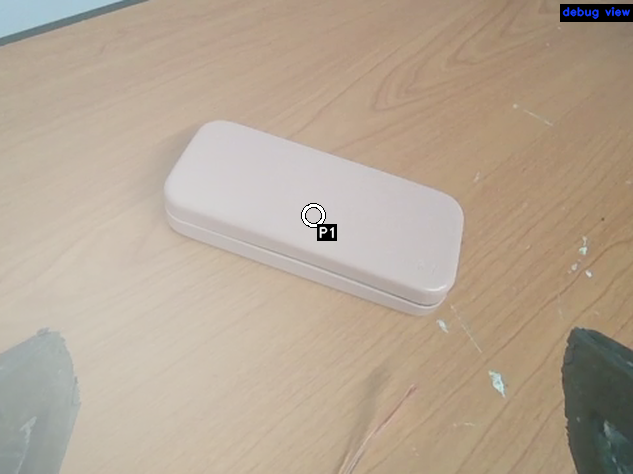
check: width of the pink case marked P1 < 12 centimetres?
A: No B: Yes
B

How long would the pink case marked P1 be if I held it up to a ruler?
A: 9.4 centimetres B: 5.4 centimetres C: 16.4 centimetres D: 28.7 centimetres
C

